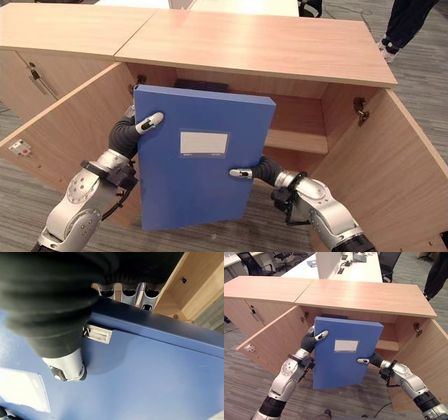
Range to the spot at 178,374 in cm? 10.8 centimeters
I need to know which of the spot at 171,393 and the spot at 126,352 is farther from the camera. the spot at 171,393
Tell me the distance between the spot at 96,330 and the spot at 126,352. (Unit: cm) 3.5 centimeters
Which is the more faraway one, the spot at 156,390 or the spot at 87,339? the spot at 156,390
